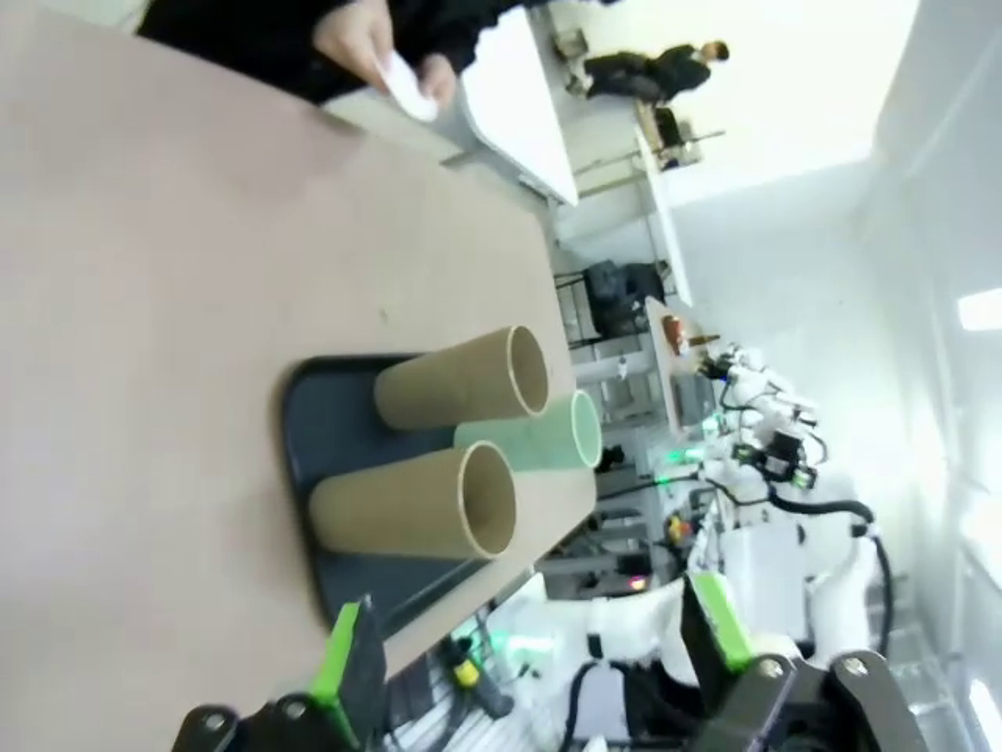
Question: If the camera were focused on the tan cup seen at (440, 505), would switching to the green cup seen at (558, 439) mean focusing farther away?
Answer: yes

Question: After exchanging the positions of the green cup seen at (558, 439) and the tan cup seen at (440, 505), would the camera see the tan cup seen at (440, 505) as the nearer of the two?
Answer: no

